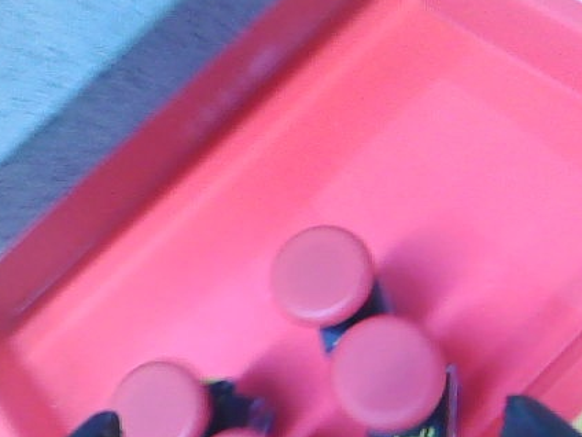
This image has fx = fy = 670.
The red button at (386, 364) — how wide is it in reality? (Unit: inches) Just the number. -> 1.5
Tell me the distance from the viewpoint to the red tray at (536, 165). (Unit: inches) Just the number. -> 12.3
